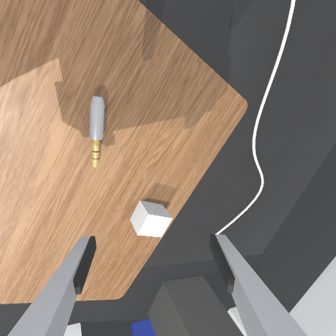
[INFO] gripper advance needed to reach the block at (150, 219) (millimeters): 110
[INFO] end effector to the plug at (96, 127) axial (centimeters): 9
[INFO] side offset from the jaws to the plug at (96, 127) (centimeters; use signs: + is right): -5
